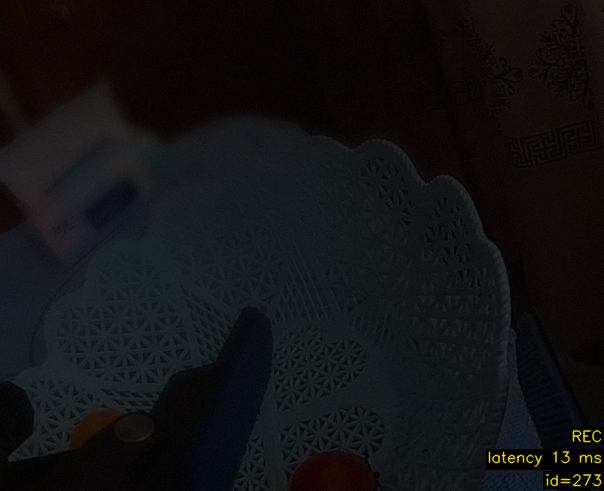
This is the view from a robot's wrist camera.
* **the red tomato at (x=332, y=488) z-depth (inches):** 6.4
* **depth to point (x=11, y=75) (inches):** 49.9
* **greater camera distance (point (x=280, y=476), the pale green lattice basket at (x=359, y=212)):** pale green lattice basket at (x=359, y=212)
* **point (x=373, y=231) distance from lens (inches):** 8.7
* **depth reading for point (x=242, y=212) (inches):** 10.4
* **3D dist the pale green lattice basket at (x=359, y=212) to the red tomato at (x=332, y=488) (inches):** 4.4
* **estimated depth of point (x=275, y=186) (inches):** 10.1
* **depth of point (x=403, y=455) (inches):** 6.8
